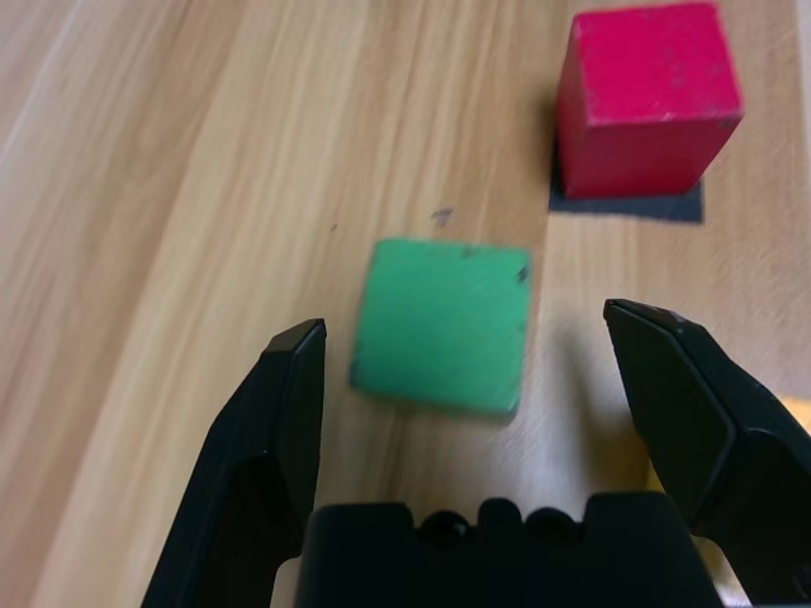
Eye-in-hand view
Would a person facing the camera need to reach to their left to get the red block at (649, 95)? yes
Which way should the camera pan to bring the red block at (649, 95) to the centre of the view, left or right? right
